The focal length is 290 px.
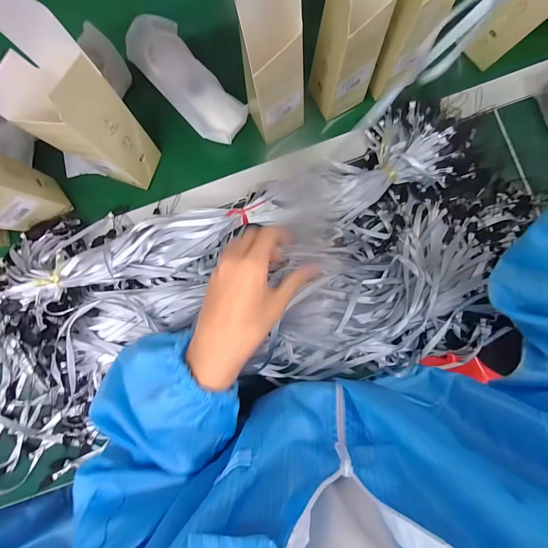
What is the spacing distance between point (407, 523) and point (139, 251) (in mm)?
356

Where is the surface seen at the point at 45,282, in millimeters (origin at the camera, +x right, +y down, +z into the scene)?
(-293, 10, 368)

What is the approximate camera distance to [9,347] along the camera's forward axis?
406mm

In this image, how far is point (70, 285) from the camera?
1.222 feet

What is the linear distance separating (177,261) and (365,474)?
0.295 m

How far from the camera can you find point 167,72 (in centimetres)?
37.5

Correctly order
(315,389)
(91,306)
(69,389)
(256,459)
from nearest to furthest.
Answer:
(256,459) < (315,389) < (91,306) < (69,389)

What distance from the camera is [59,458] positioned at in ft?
1.409

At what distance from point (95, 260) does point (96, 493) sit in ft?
0.847

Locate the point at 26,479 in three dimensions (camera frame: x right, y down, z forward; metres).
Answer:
(-0.362, 0.298, 0.434)

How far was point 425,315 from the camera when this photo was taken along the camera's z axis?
1.310 ft

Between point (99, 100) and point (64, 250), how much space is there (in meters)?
0.212

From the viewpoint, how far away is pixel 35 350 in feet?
1.364

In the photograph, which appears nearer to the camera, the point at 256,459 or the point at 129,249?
the point at 256,459

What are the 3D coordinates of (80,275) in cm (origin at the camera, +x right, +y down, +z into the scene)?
(-25.0, 0.1, 37.2)

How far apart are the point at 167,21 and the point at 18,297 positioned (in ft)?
1.394

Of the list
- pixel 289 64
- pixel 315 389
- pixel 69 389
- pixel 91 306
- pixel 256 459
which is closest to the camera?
pixel 256 459

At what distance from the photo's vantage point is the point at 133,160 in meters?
0.373

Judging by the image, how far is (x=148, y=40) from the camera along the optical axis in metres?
0.365

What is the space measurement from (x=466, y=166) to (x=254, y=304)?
0.375 meters

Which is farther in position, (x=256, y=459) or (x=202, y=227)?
(x=202, y=227)

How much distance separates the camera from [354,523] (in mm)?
214
